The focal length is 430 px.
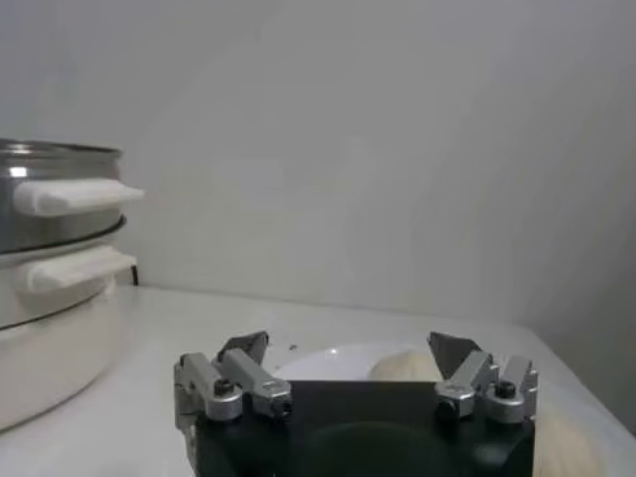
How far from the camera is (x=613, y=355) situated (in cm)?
62.6

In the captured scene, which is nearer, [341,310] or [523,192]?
[523,192]

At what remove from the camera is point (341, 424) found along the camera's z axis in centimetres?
14.0

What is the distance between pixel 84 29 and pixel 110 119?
0.131 metres

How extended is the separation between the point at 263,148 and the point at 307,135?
6.7 centimetres

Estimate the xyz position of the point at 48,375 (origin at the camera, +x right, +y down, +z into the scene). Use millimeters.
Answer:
(-220, 111, 353)

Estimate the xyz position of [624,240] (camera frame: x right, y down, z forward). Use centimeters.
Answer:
(43.4, 0.3, 58.9)

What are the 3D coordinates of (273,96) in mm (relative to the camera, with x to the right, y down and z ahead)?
(-62, -201, 613)

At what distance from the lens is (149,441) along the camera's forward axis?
1.148ft

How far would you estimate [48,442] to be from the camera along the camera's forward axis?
0.339m

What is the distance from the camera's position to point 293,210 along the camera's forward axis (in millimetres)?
641

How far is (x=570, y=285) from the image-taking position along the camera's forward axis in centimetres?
61.2

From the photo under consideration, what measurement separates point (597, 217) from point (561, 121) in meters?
0.144

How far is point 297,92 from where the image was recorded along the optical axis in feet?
1.992

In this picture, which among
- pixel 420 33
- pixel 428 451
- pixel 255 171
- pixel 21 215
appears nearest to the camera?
pixel 428 451

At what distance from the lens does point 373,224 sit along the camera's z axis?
0.630 metres

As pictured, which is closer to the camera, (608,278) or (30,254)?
(30,254)

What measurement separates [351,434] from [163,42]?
0.639m

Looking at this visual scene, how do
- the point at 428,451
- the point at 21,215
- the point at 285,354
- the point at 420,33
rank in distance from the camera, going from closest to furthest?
1. the point at 428,451
2. the point at 21,215
3. the point at 285,354
4. the point at 420,33

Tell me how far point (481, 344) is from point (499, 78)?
358 mm

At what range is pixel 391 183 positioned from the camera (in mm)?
614

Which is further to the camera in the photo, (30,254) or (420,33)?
(420,33)

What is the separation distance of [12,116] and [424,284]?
68.3 cm
